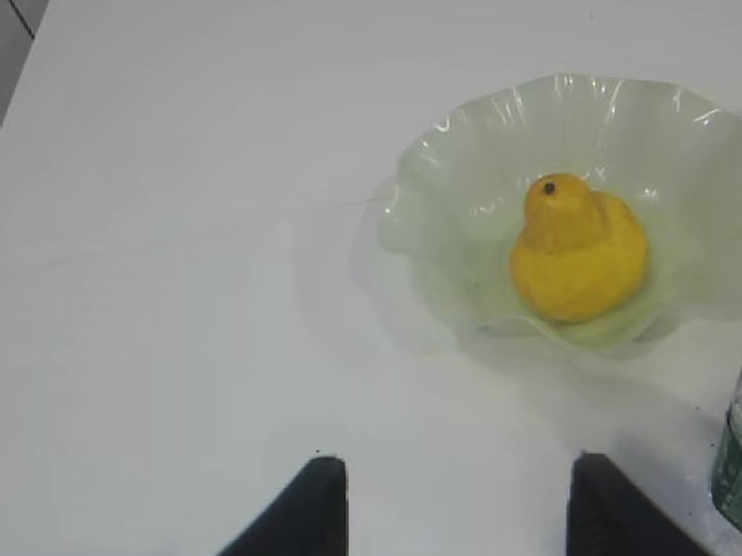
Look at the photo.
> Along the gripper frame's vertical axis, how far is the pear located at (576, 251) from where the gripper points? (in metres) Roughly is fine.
0.03 down
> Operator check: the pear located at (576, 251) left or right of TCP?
right
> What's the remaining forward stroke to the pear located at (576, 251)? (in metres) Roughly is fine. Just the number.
0.26
